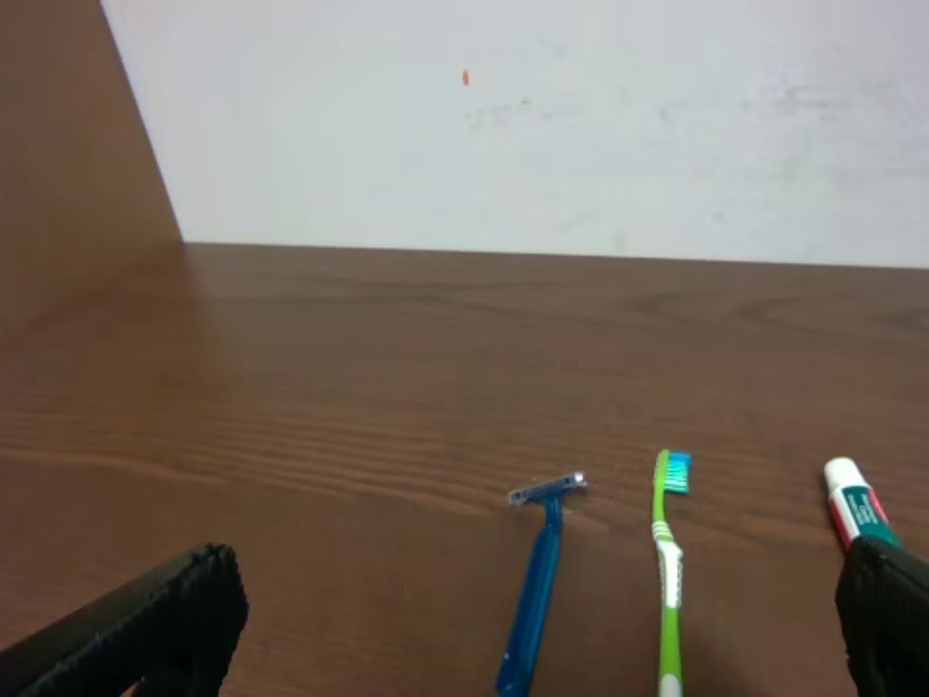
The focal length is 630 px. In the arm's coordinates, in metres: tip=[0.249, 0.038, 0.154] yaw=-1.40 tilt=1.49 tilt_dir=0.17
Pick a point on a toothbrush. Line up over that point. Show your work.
Toothbrush: at (672, 463)
Going straight down, the gripper lands: below the picture
Error right in the picture ≈ 0.078 m
Error up in the picture ≈ 0.203 m
Picture right, in the arm's axes = (cos(yaw), sin(yaw)) = (cos(-1.40), sin(-1.40)) = (0.170, -0.985)
Picture up, in the arm's axes = (-sin(yaw), cos(yaw)) = (0.985, 0.170)
Move = error right · picture right + error up · picture up = 0.078 · (0.170, -0.985) + 0.203 · (0.985, 0.170) = (0.213, -0.042) m
Target = tip + move = (0.249, 0.038) + (0.213, -0.042) = (0.462, -0.004) m
Distance to move = √(0.213² + (-0.042)²) = 0.217 m
Lined up to begin with (within 0.02 m)? 0.217 ≥ 0.02, so no
